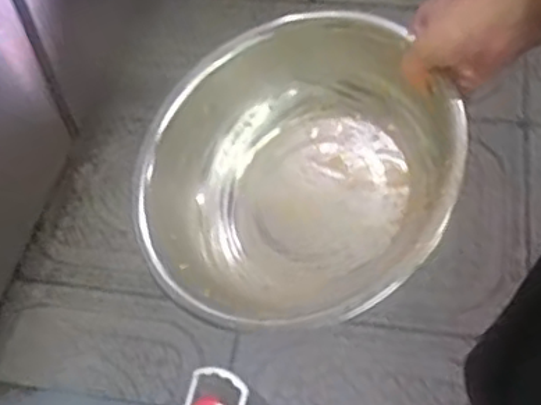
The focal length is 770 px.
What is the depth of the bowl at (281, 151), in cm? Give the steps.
Edges: (135, 167), (466, 165)
Actual size ≈ 31.9 cm
Size in the image = √((466 - 135)² + (167 - 165)²) = 331 px
Distance from the camera = focal length × actual size / size in the image = 770 × 31.9 / 331 = 74.2 cm
